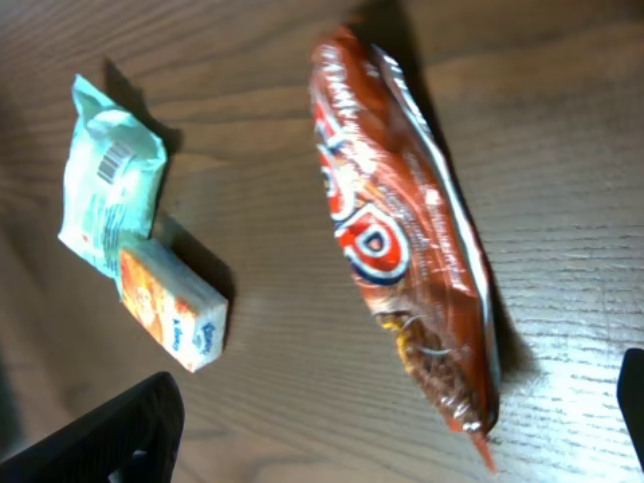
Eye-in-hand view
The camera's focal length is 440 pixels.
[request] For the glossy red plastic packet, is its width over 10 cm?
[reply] Nope.
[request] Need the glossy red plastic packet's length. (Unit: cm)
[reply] About 15.4 cm.
